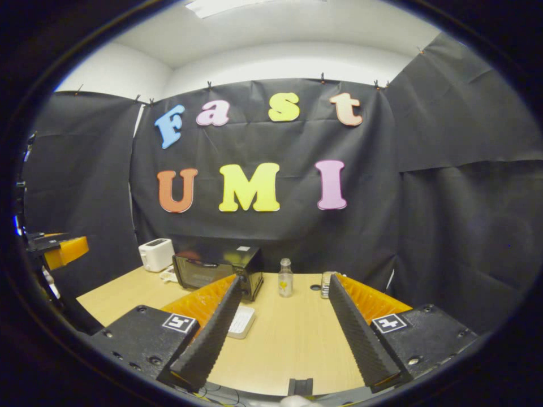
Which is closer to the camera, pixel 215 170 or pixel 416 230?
pixel 416 230

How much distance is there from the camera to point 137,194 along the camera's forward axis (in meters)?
0.983

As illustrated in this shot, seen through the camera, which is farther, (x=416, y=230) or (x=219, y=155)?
(x=219, y=155)

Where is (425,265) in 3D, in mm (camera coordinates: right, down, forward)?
(738, 336, 579)

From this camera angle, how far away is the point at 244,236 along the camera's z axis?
1.034 meters

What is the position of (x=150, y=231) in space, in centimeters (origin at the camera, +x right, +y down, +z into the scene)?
(-85.6, 21.4, 105.0)

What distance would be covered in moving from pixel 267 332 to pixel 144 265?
0.806 m

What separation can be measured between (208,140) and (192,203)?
0.470m

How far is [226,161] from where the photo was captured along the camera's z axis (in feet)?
3.469

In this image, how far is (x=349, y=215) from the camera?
3.072 ft

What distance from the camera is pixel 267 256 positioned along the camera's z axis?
100.8 cm

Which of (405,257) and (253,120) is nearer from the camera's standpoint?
(405,257)

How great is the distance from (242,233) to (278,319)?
2.024 ft

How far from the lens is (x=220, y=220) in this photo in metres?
1.058

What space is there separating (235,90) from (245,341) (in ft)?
5.052

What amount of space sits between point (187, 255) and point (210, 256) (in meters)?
0.113

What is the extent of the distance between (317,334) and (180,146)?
4.414ft

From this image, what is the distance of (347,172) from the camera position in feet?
3.037

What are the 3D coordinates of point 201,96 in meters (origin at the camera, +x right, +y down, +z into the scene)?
(-0.537, -0.906, 1.054)

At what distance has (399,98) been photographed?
28.18 inches

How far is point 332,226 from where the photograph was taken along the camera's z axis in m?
0.953
